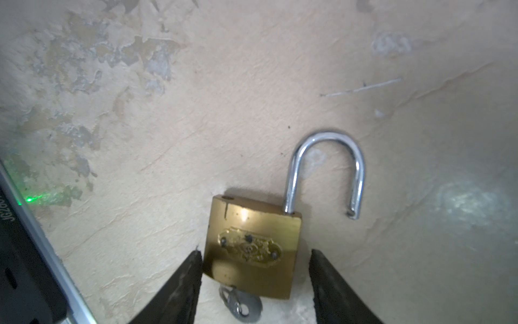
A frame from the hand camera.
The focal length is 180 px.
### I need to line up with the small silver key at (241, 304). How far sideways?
Left: 7 mm

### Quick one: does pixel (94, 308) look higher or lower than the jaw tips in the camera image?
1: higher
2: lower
2

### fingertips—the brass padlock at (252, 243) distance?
13 mm

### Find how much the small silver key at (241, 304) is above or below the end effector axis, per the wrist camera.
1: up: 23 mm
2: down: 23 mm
2

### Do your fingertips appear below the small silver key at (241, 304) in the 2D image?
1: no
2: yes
1

